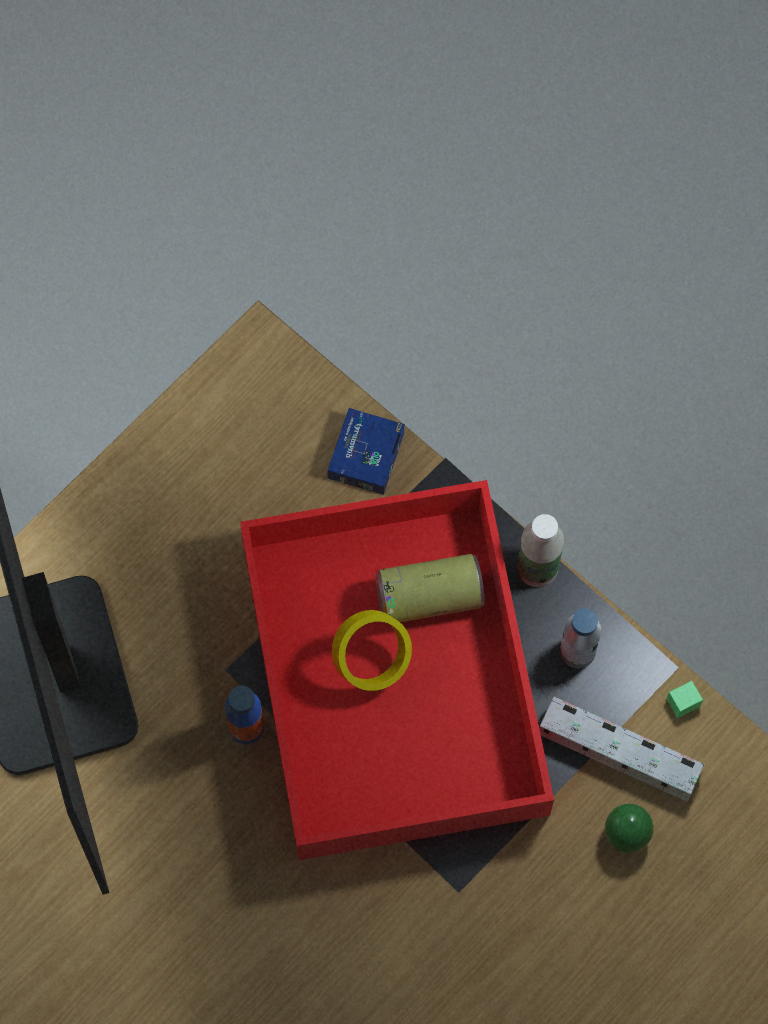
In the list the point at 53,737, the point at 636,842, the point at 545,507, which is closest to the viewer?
the point at 53,737

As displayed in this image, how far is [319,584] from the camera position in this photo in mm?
3282

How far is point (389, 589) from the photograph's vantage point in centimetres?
321.0

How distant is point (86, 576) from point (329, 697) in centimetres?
33.1

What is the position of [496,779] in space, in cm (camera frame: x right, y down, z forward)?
(13.3, 31.6, 319.9)

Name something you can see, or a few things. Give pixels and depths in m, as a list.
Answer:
- box (366, 451): 3.314 m

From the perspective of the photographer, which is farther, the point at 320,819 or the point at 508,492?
the point at 508,492

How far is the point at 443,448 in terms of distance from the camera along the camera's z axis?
4.246m

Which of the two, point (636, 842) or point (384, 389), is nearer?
point (636, 842)

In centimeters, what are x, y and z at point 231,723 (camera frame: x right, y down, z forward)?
(-17.7, 24.6, 314.9)

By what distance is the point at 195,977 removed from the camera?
122.85 inches

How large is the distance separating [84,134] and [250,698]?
5.250 feet

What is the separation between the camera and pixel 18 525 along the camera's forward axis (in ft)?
13.775

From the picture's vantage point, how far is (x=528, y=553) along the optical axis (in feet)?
10.467

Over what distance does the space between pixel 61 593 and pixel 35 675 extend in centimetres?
55.7

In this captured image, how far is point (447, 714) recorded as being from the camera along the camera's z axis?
322.6 cm

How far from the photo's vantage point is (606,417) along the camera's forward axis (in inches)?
167.94

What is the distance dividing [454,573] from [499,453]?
1.044 m
